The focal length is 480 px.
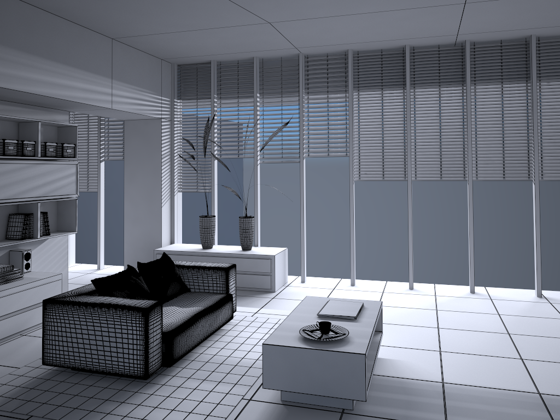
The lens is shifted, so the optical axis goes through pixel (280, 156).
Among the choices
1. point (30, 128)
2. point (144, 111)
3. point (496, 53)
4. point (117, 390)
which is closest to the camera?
point (117, 390)

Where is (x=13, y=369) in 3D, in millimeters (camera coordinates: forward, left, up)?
(3623, 2004, -1605)

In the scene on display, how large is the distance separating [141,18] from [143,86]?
1.48 m

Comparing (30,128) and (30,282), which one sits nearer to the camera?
(30,282)

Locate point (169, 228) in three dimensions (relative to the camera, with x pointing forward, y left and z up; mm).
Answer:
(6890, 1583, -1036)

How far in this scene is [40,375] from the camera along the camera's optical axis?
138 inches

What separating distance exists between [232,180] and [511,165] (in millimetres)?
14007

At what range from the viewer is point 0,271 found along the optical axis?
443cm

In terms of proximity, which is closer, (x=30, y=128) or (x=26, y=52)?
(x=26, y=52)

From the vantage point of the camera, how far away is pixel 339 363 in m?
2.91

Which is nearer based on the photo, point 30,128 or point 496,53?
point 30,128

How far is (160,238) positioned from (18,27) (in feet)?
11.0

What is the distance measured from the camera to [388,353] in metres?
3.91

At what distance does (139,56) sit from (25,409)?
4317 mm

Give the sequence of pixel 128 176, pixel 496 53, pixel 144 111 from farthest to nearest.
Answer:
pixel 128 176, pixel 144 111, pixel 496 53

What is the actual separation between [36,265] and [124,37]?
9.04 ft

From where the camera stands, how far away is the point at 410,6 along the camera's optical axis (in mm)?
4656

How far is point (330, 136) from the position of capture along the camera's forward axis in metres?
6.44

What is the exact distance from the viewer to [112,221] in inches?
528

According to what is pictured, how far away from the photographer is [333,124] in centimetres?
643

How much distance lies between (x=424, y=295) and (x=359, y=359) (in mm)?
3107

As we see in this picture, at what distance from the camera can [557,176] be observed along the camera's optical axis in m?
5.64

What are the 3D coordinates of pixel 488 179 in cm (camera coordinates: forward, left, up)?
(587, -253, -28)
